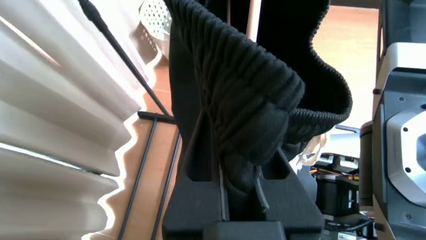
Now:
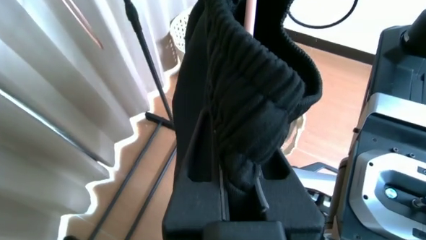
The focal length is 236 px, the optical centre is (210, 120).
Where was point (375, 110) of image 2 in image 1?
[397, 64]
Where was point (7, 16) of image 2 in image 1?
out of view
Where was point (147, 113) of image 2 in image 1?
[140, 112]
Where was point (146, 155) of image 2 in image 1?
[150, 156]
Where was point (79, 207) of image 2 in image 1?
[97, 225]
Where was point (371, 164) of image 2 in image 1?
[405, 129]
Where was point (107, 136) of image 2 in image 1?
[104, 146]
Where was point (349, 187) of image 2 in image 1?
[385, 161]
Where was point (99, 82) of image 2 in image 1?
[79, 94]
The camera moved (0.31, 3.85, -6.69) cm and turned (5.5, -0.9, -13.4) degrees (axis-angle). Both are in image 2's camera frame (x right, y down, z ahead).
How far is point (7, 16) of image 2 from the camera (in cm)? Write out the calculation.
In image 1: out of view, so can't triangulate
Depth by eye ≈ 60.1 cm
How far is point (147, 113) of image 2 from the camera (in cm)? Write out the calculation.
In image 1: (140, 112)
Lens distortion: small
Corrected for the turn = (140, 112) rotated by (-5.5, 0.9, 13.4) degrees = (145, 119)
Parallax in y = 119 − 113 = 6 px, too small to triangulate
Depth by eye ≈ 144.2 cm
